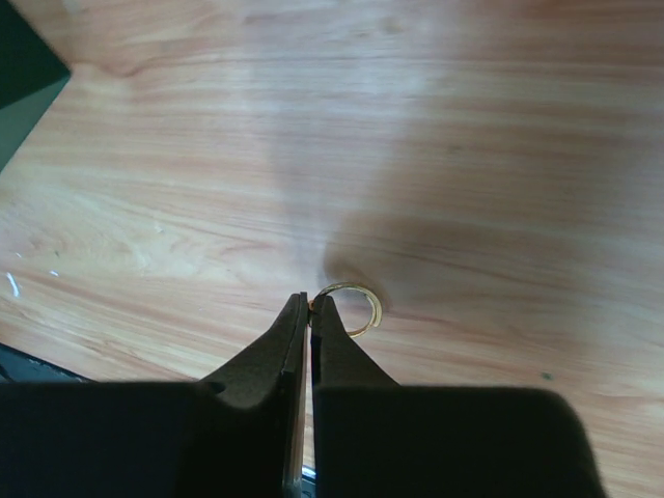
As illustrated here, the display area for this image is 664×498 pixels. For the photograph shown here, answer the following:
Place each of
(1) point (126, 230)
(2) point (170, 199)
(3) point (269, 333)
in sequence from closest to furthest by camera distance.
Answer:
(3) point (269, 333)
(2) point (170, 199)
(1) point (126, 230)

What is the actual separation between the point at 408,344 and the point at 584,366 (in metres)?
0.054

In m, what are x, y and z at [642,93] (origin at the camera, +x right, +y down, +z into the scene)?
(0.056, -0.028, 0.080)

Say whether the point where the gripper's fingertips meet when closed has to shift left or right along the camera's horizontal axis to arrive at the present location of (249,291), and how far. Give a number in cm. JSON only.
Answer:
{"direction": "left", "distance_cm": 2.6}

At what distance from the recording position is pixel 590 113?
0.086m

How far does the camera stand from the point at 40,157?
0.589ft

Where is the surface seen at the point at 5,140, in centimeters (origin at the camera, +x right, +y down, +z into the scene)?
(-11.6, -3.9, 15.7)

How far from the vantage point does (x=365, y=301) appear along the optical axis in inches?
5.99

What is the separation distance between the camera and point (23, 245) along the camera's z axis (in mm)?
248

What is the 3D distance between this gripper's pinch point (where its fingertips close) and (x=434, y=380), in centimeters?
5.5

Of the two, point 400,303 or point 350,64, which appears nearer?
point 350,64

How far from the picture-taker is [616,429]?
14.0cm

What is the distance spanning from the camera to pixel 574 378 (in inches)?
5.25

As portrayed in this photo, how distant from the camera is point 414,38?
0.296 feet

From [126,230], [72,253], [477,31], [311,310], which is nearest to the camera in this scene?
[477,31]

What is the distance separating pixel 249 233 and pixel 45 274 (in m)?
0.178

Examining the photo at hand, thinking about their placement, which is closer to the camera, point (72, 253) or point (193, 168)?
point (193, 168)

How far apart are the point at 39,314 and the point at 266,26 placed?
0.306 m

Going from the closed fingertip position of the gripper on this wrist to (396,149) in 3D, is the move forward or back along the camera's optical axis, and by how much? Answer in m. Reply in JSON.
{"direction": "back", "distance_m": 0.040}

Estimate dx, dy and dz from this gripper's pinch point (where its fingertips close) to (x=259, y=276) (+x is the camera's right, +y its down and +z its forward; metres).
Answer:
(-0.021, -0.008, 0.019)

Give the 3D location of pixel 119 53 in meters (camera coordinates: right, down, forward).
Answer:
(-0.061, -0.056, 0.126)

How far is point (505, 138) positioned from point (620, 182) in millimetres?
25

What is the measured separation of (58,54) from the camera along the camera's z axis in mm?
137

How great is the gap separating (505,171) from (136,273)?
17.5 centimetres

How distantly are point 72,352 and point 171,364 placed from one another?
129 mm

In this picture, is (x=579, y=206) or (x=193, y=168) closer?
(x=579, y=206)

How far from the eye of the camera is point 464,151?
102mm
